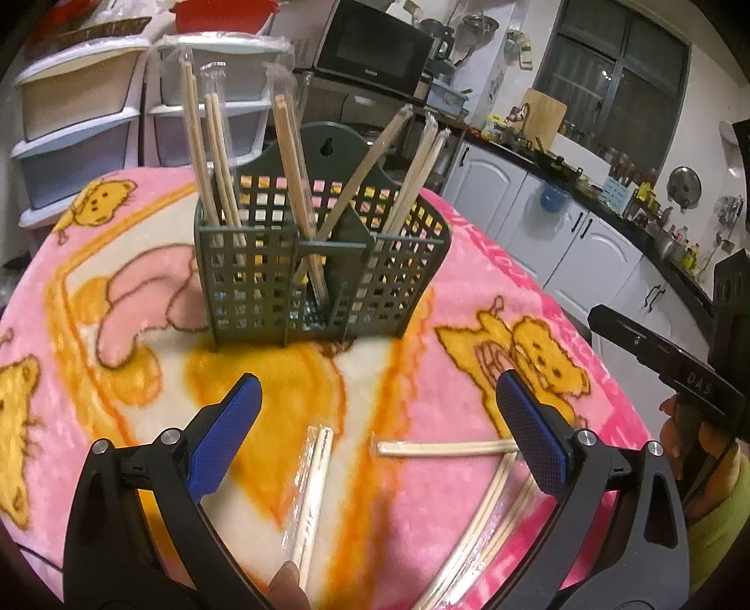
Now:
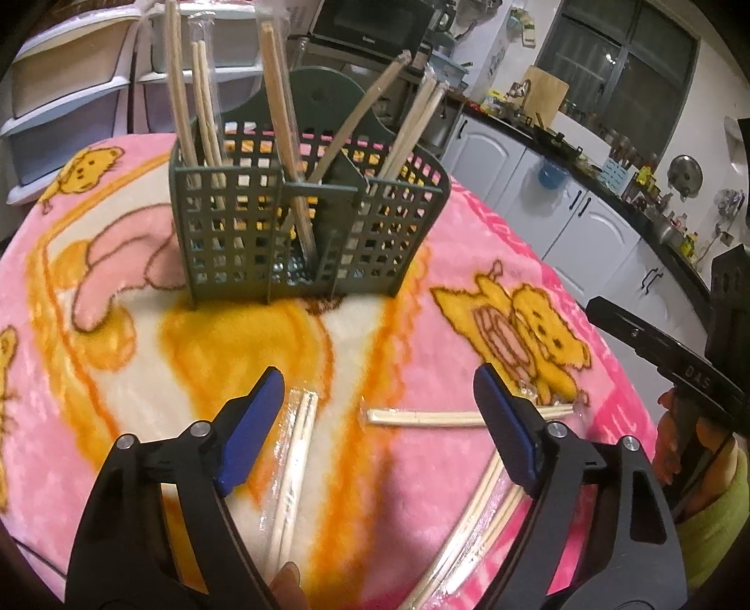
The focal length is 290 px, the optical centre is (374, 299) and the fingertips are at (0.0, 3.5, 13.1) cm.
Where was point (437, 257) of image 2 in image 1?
[440, 297]
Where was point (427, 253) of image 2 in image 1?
[432, 293]
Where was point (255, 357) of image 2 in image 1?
[275, 397]
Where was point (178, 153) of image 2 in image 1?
[200, 212]
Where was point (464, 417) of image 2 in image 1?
[466, 447]
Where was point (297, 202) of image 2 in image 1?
[311, 256]
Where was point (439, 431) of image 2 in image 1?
[442, 461]
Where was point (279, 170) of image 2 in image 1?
[295, 231]
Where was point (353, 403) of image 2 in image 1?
[364, 437]
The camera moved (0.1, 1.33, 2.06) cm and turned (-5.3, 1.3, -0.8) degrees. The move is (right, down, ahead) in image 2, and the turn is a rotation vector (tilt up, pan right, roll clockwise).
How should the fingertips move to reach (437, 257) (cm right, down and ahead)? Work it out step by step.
In image 1: (440, 297)
Lens distortion: small
Without the rotation = (440, 297) rotated by (5.3, -1.3, 0.8) degrees = (434, 271)
Shift in y = 271 - 257 = 14 px
Pixels from centre = 271 - 299 = -28 px
Depth = (focal length * move down - pixels from centre * move ahead) / shift = (290 * 1.33 - (-28) * 2.06) / 14 = (385.7 - (-57.68)) / 14 = 443.38 / 14 = 31.7 cm
Right of the camera = (x - centre x) * depth / focal length = (437 - 374) * 31.7 / 290 = 6.9 cm
Down from the camera = (y - centre y) * depth / focal length = (257 - 299) * 31.7 / 290 = -4.6 cm
From the fingertips = (right, down, depth) - fingertips = (6.9, -4.6, 31.7) - (0.0, 3.5, 13.1) = (6.9, -8.1, 18.6) cm
Is that point where the fingertips would close? no
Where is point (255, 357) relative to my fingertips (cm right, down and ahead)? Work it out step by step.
In image 1: (275, 397)
Lens distortion: small
Without the rotation = (275, 397) rotated by (5.3, -1.3, 0.8) degrees = (269, 367)
Shift in x = 269 - 255 = 14 px
Pixels from centre = 269 - 374 = -105 px
Depth = (focal length * move right - pixels from centre * move ahead) / shift = (290 * 0.1 - (-105) * 2.06) / 14 = (29 - (-216.3)) / 14 = 245.3 / 14 = 17.5 cm
Right of the camera ≈ -7.7 cm
Down from the camera ≈ 3.8 cm
From the fingertips = (right, down, depth) - fingertips = (-7.7, 3.8, 17.5) - (0.0, 3.5, 13.1) = (-7.7, 0.3, 4.4) cm
Is that point where the fingertips would close? no
